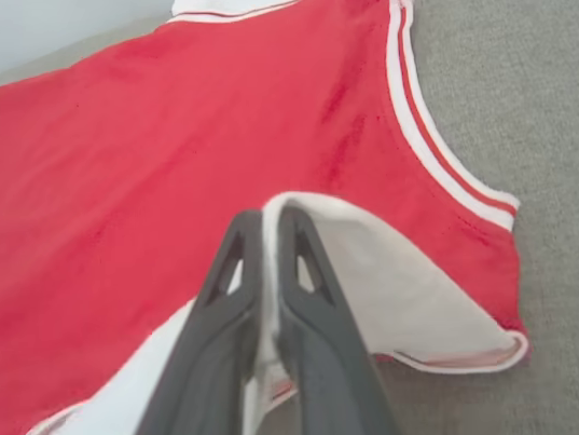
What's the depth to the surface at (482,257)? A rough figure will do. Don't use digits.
twenty centimetres
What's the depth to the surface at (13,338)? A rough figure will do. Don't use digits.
twenty-six centimetres
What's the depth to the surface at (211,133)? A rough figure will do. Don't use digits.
twenty-nine centimetres
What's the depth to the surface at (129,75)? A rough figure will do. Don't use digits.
thirty-six centimetres
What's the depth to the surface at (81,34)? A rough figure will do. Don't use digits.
sixty-two centimetres
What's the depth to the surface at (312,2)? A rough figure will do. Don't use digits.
thirty-two centimetres
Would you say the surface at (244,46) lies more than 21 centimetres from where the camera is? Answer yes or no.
yes
